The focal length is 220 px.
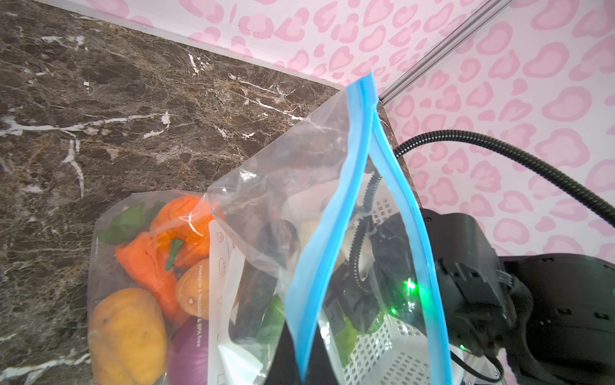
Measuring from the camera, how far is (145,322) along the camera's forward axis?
194 millimetres

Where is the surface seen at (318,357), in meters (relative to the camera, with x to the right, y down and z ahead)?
(0.006, 0.046, 0.064)

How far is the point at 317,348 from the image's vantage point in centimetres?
6.7

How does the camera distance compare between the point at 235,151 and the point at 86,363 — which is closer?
the point at 86,363

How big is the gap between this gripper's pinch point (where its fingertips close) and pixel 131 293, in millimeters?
192

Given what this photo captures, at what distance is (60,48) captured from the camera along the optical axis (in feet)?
0.951

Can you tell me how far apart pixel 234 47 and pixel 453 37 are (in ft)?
2.033

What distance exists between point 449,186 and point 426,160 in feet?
0.350

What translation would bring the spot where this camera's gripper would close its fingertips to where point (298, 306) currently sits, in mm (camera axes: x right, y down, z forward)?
(0, -14, -20)

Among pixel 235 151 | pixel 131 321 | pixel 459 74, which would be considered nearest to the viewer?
pixel 131 321

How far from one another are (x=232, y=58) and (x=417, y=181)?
685 mm

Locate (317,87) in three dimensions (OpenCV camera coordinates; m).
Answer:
(0.051, -0.266, 0.587)

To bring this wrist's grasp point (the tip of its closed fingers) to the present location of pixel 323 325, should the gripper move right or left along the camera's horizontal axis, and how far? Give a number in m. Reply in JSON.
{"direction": "right", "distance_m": 0.019}

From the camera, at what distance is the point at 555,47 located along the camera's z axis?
49.8cm

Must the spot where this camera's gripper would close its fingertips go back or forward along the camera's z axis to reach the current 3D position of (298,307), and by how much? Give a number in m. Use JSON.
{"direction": "back", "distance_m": 0.020}

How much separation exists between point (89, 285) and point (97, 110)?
21.0 cm

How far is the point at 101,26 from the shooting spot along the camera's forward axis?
12.95 inches

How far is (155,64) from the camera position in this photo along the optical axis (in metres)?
0.355

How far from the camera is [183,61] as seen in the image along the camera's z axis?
38.6cm

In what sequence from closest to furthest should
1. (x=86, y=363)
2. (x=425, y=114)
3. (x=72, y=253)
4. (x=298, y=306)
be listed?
(x=298, y=306)
(x=86, y=363)
(x=72, y=253)
(x=425, y=114)

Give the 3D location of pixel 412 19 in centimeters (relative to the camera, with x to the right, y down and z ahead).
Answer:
(28.8, -41.0, 54.7)

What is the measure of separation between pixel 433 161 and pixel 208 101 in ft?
2.299

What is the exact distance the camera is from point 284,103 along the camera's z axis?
0.495 meters

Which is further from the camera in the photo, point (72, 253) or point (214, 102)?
point (214, 102)

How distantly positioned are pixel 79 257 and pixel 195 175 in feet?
0.512

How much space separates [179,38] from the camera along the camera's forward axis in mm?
399

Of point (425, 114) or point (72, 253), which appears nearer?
point (72, 253)
